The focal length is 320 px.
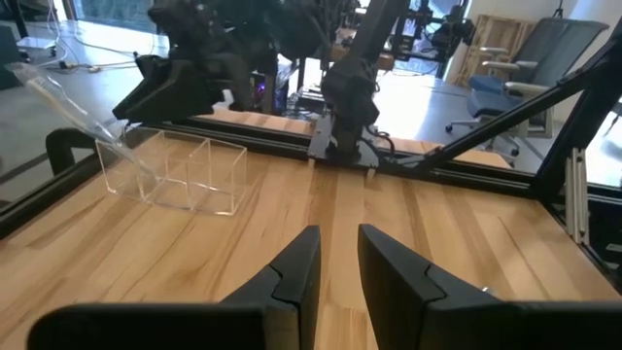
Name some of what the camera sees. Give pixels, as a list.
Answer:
- clear compartmented holder (185, 170)

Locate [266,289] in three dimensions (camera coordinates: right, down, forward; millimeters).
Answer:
(-9, 22, 62)

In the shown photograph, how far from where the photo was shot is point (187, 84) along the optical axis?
0.317 meters

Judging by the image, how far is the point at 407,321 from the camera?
6.5cm

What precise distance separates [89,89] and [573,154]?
3.535 meters

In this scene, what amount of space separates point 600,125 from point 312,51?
0.457 m

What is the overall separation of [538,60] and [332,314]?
2.769m

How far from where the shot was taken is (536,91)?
1914 millimetres

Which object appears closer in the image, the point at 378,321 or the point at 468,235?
the point at 378,321

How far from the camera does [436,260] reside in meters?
0.400

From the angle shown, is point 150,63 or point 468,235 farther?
point 468,235

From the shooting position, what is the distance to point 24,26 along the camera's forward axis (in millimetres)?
3291

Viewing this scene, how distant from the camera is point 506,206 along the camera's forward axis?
531 millimetres

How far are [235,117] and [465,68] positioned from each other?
419.1 centimetres

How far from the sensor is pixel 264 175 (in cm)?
52.2

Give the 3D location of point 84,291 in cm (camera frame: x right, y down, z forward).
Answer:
(-22.3, 11.0, 30.3)

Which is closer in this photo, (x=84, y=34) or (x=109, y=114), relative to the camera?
(x=109, y=114)

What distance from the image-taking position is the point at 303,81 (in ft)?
9.410
